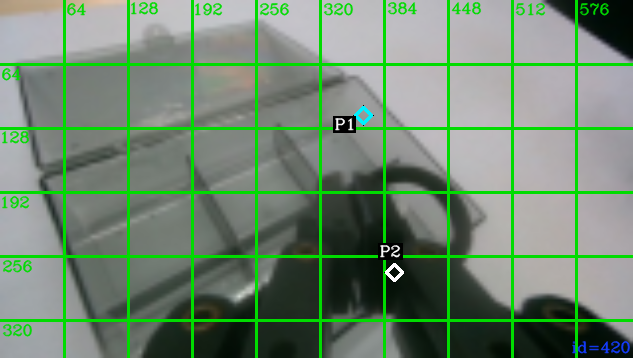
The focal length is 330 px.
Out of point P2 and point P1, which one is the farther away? Point P1 is farther.
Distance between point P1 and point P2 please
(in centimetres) 16.4 cm or so.
